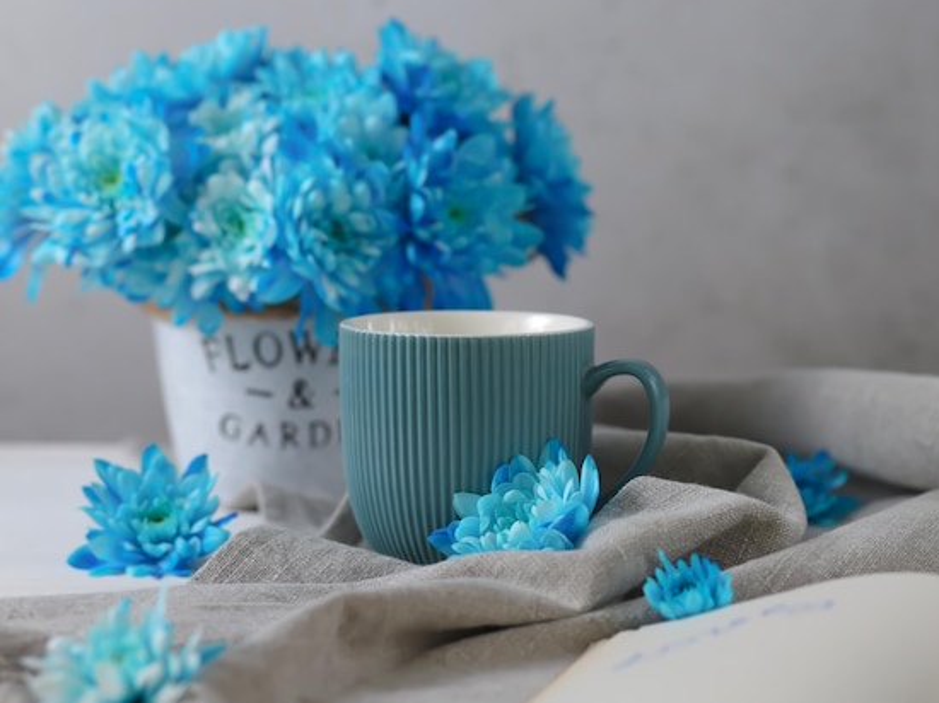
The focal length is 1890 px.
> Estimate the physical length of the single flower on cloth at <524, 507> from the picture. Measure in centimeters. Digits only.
6.0
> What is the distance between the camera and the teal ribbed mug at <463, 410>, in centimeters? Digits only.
64.5
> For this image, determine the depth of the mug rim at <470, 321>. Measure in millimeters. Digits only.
713
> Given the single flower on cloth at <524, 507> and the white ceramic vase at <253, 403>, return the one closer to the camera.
single flower on cloth
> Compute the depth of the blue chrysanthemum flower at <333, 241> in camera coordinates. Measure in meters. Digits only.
0.707
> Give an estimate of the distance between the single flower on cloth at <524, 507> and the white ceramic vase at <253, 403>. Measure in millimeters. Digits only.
175
